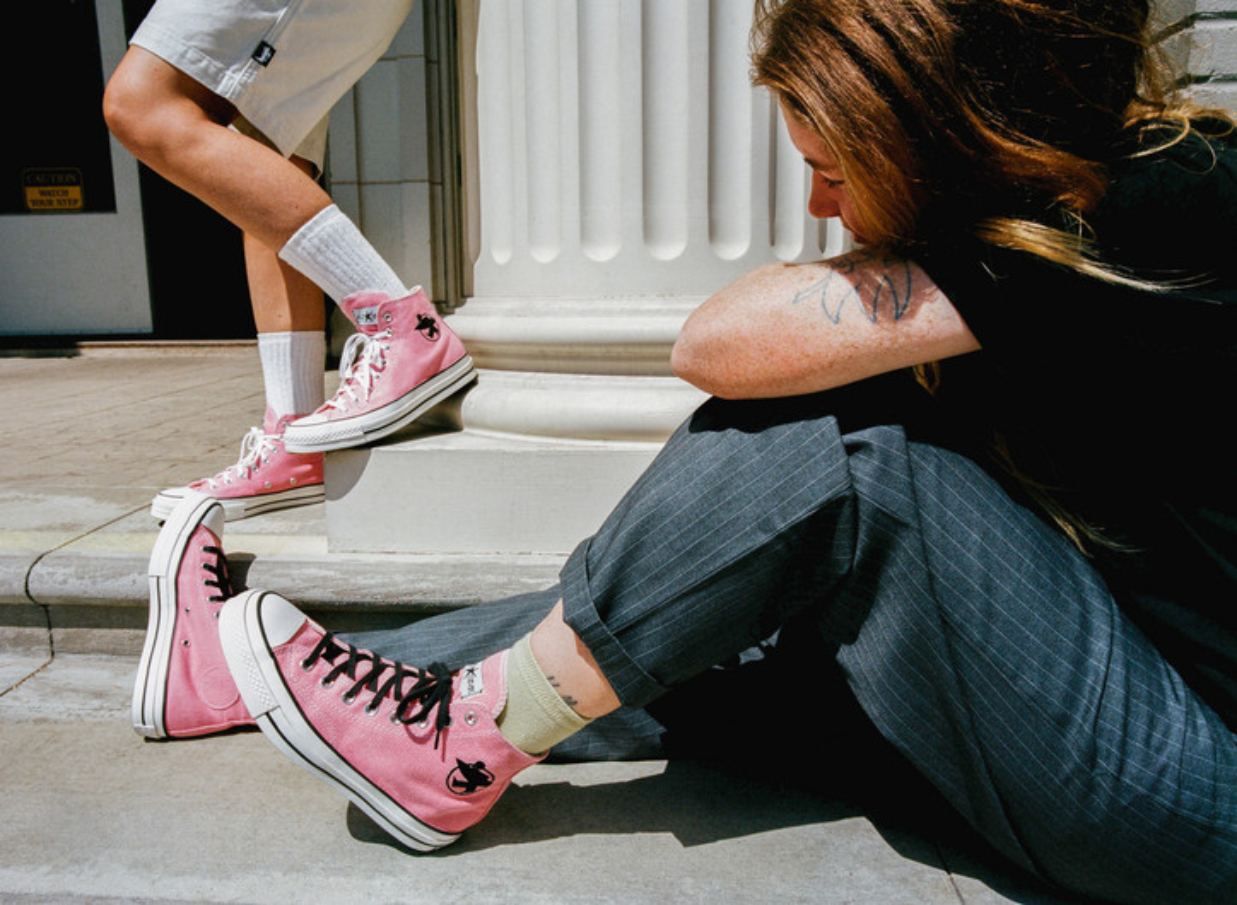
Q: Given the pink high-top sneaker at (376, 721) and the white crew sock at (340, 258), return the one farther from the camera.
A: Probably the white crew sock.
Q: How far are the white crew sock at (340, 258) and the pink high-top sneaker at (376, 721) from each other?
A: approx 60.3 cm
Q: i need the depth for the white rubber sole at (301, 731)
A: 105.4 cm from the camera.
Q: Distance from the point at (680, 164) to the white rubber sole at (301, 731)?
A: Approximately 75.0 cm.
Q: Depth check: is the point at (1084, 465) in front of the point at (680, 164) from the camera's point of view? Yes or no?
A: Yes.
